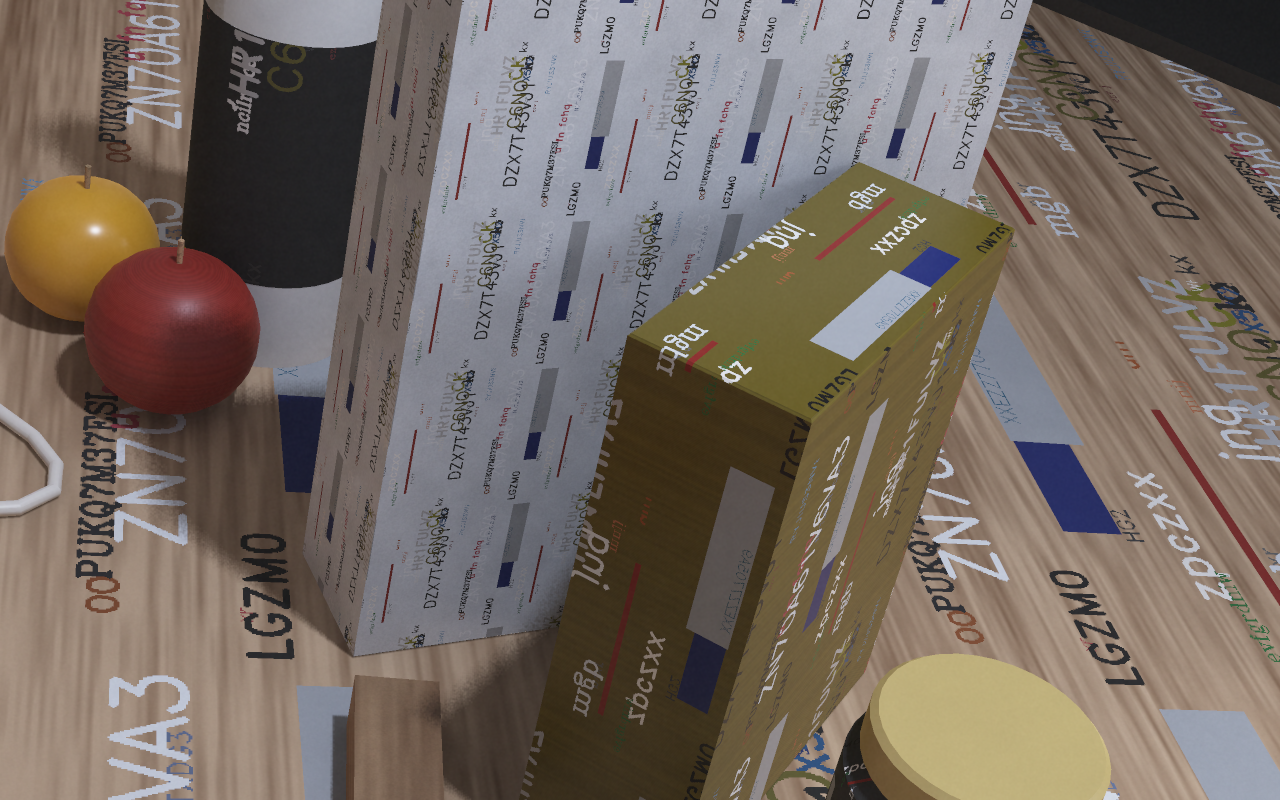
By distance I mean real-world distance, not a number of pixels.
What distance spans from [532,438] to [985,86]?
0.649 feet

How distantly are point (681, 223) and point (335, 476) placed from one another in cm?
15.9

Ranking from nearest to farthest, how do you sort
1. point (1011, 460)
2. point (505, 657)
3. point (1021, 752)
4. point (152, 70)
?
point (1021, 752), point (505, 657), point (1011, 460), point (152, 70)

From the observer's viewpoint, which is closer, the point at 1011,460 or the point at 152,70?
the point at 1011,460

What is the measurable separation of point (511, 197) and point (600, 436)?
0.11m

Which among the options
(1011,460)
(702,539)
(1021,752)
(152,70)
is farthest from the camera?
(152,70)

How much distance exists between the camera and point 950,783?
559 mm

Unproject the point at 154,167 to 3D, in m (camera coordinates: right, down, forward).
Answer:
(-0.235, -0.113, 1.023)

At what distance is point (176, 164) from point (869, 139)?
0.43 meters

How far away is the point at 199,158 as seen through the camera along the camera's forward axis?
86.2 centimetres

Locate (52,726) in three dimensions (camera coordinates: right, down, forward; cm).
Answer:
(-19.4, 10.8, 69.9)

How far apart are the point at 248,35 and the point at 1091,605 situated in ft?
1.35

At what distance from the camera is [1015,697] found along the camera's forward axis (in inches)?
23.42

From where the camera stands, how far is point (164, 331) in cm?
81.7

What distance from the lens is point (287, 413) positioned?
874 mm

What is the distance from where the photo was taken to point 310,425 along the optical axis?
0.87 meters

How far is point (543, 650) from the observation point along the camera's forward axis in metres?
0.78

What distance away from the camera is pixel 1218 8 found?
148.6 centimetres

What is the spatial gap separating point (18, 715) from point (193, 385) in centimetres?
17.2

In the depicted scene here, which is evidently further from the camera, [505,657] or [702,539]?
[505,657]

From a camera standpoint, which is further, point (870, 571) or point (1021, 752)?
point (870, 571)

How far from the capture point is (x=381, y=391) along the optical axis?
708mm

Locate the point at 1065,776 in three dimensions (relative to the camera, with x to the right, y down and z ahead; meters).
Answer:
(0.115, 0.102, 0.571)
